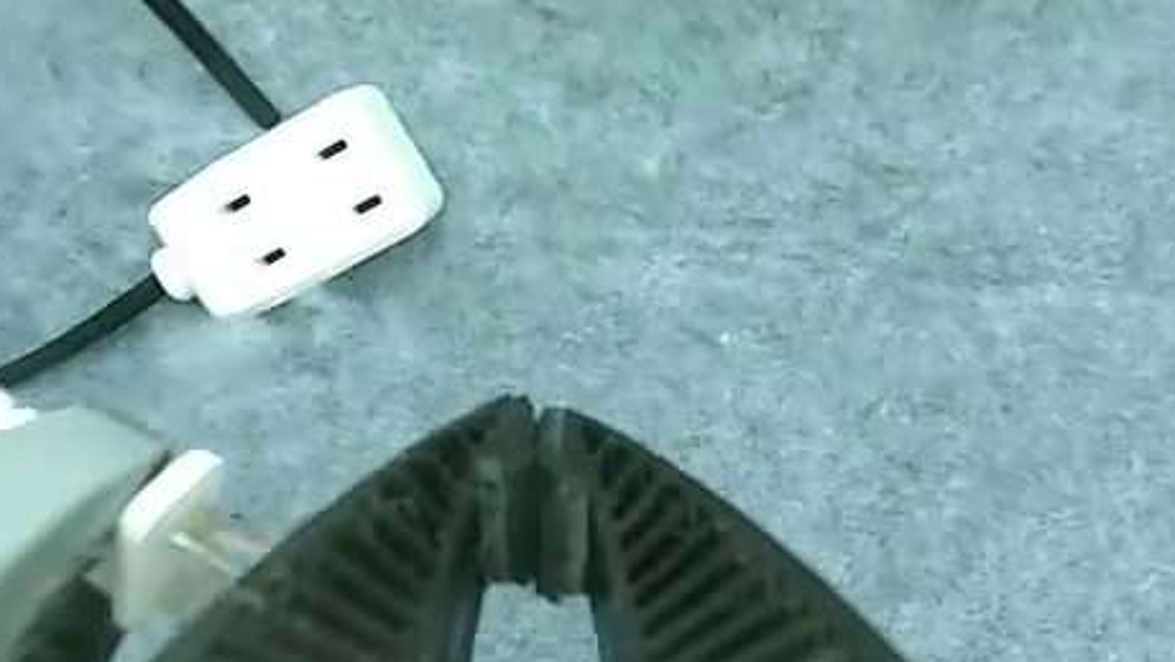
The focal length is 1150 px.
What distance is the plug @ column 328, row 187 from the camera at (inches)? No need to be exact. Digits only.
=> 8
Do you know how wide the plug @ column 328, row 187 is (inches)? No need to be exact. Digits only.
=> 1
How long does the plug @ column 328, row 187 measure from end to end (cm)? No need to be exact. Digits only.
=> 6
